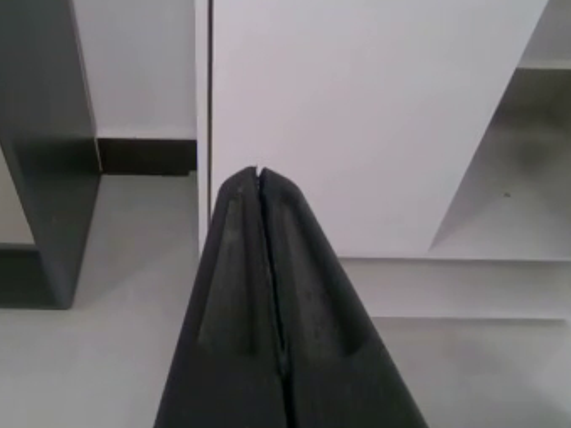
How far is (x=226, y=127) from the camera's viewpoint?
1.515ft

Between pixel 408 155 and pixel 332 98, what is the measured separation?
9.9 cm

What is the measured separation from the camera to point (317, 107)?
1.495ft

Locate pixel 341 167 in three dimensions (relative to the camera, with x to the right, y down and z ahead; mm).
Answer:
(49, -42, 511)

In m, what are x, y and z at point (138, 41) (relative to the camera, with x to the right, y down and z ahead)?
(-0.182, -0.214, 0.669)

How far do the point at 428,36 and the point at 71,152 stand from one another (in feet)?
1.450

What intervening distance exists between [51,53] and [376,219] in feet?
1.255

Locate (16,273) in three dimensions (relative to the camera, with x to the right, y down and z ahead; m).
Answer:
(-0.348, 0.078, 0.678)

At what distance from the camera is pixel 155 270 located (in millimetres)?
733

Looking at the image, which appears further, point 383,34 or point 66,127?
point 66,127

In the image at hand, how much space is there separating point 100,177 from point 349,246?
0.425 m

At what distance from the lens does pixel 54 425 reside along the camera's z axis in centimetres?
58.4

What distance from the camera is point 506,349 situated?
2.431 feet

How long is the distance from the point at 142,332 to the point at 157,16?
38.5 cm

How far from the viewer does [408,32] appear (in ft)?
1.355

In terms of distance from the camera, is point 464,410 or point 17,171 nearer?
point 17,171

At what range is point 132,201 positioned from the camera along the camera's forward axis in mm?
805

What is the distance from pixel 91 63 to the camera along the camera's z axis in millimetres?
684

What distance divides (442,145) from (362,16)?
155 mm

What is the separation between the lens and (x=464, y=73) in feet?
1.460
